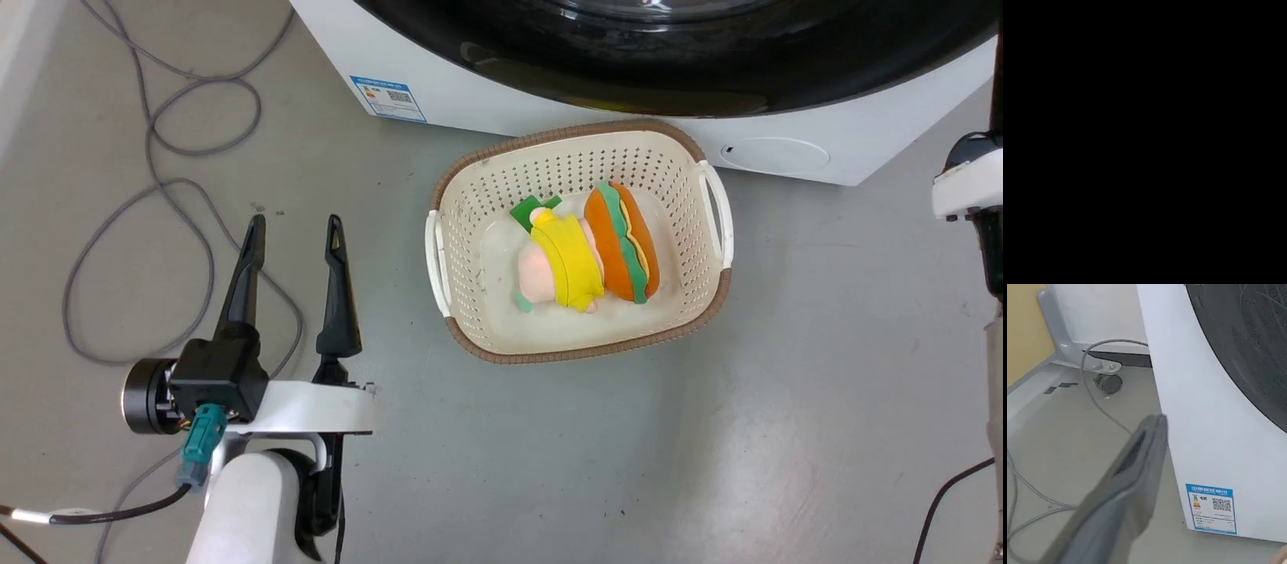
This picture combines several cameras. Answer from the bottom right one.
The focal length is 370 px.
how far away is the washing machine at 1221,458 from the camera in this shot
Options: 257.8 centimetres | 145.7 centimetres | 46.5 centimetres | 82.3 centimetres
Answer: 46.5 centimetres
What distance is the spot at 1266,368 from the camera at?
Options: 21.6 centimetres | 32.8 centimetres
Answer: 32.8 centimetres
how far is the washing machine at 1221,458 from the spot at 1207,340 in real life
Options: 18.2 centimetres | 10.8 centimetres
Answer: 18.2 centimetres
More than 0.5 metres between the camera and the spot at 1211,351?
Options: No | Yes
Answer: No
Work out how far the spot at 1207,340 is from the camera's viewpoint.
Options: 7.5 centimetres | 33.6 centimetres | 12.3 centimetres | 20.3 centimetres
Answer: 33.6 centimetres
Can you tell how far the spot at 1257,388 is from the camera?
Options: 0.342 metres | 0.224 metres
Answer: 0.342 metres
